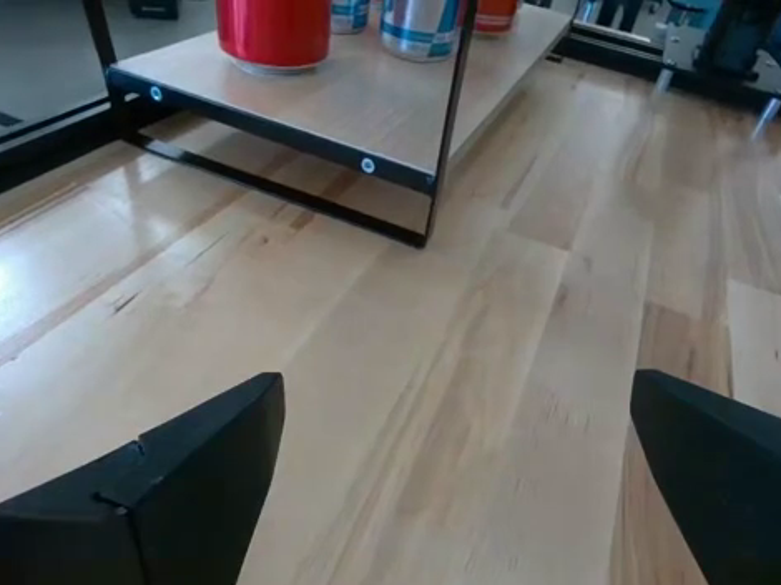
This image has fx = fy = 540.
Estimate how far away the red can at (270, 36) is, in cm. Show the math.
Physical size ≈ 6.2 cm
Edges: (220, 36), (328, 36)
Size in the image = 328 - 220 = 108 px
Distance from the camera = focal length × physical size / size in the image = 540 × 6.2 / 108 = 31.0 cm
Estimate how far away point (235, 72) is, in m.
0.311
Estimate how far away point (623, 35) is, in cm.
62.0
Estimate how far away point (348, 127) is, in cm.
28.1
